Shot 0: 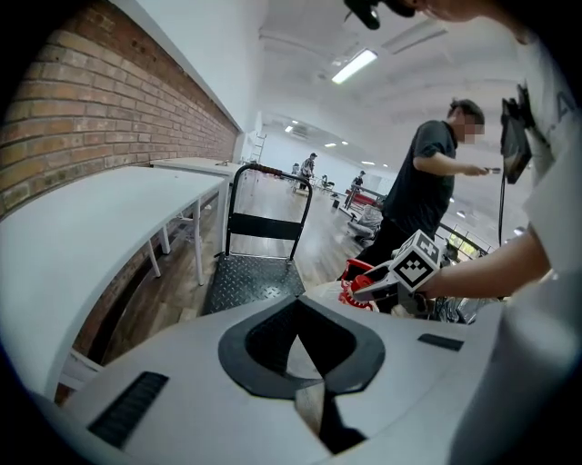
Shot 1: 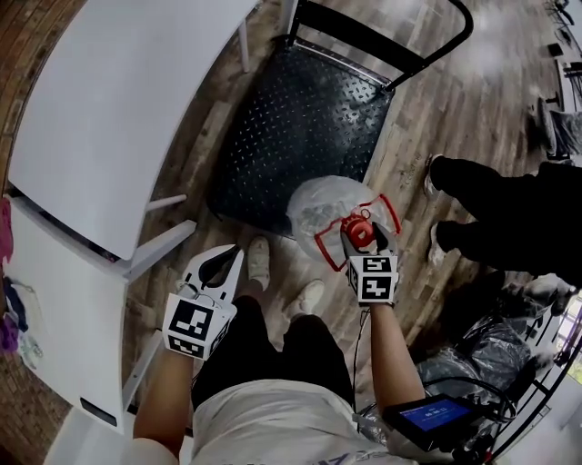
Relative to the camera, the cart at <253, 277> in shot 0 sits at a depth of 0.9 m.
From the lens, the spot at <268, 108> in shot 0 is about 2.7 m away.
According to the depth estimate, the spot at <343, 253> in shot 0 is 1.9 m from the camera.
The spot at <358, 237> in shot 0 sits 2.5 m from the camera.
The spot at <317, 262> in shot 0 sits 1.5 m from the camera.
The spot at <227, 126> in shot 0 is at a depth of 1.9 m.
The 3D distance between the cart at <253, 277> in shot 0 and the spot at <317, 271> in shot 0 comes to 0.7 m.
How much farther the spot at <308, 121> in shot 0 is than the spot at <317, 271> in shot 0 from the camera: 1.6 m.
